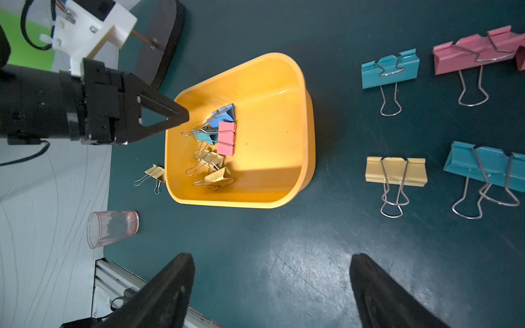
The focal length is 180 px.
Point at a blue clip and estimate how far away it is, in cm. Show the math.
Position in the image: (400, 72)
Opposite edges: (386, 56), (393, 82)
Size in pixels = sqrt((393 - 386)**2 + (82 - 56)**2) = 27 px
True size ~ 2.8 cm
Distance from the camera = focal length * true size / size in pixels = 180 * 2.8 / 27 = 18.7 cm
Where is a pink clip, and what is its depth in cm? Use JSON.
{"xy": [227, 126], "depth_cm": 30.5}
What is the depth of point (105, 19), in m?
0.176
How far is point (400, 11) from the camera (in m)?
0.209
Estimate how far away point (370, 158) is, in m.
0.203
